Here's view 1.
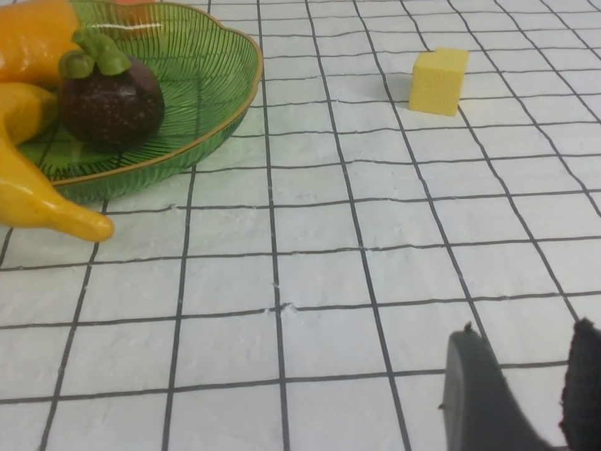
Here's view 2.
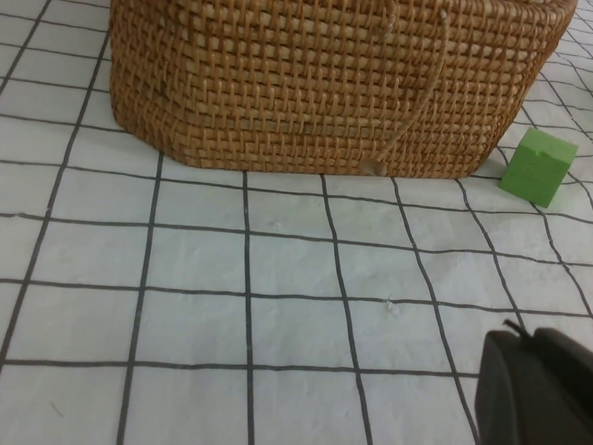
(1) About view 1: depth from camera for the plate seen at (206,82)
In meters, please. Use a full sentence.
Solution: The plate seen at (206,82) sits 0.448 m from the camera.
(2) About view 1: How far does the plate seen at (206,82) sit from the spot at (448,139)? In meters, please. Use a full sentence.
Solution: A straight line from the spot at (448,139) to the plate seen at (206,82) would be 0.191 m long.
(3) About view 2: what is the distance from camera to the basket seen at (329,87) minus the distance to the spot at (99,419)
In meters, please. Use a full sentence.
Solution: The range offset of the basket seen at (329,87) beyond the spot at (99,419) is 0.100 m.
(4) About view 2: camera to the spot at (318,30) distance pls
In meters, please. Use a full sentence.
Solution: The spot at (318,30) appears at a camera distance of 0.284 m.
